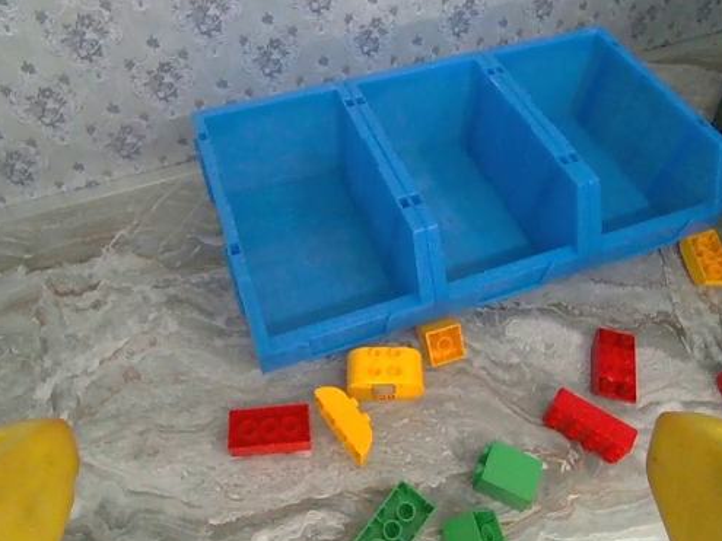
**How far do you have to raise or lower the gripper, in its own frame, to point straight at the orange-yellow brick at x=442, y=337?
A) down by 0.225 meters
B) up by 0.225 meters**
A

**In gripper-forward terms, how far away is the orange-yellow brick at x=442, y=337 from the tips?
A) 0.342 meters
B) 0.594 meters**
A

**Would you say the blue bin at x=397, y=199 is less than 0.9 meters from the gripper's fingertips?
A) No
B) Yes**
B

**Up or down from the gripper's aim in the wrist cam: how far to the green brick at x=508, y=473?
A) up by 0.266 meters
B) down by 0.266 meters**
B

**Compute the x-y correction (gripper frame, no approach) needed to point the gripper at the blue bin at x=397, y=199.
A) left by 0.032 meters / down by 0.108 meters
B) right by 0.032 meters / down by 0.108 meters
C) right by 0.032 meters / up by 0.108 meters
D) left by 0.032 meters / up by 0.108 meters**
B

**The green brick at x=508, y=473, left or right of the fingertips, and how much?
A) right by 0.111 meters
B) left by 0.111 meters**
A

